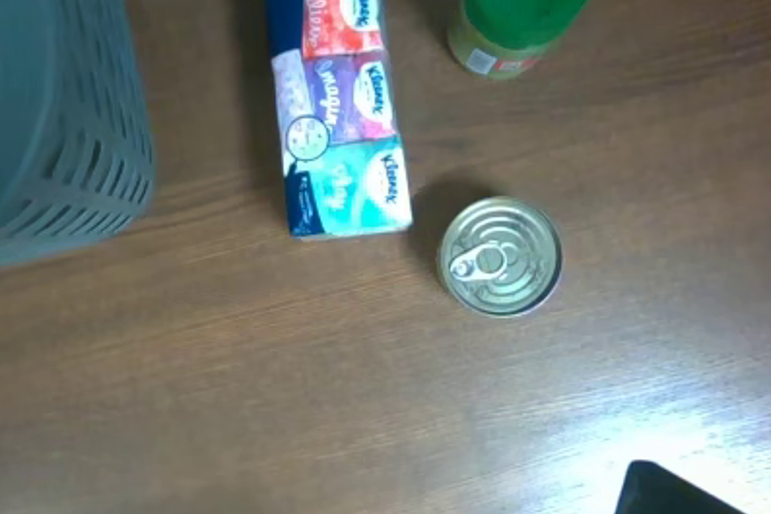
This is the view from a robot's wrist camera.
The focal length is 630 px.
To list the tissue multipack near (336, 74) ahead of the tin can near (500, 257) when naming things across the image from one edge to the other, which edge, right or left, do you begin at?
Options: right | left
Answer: left
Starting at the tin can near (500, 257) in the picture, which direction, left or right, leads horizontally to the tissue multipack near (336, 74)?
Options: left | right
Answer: left
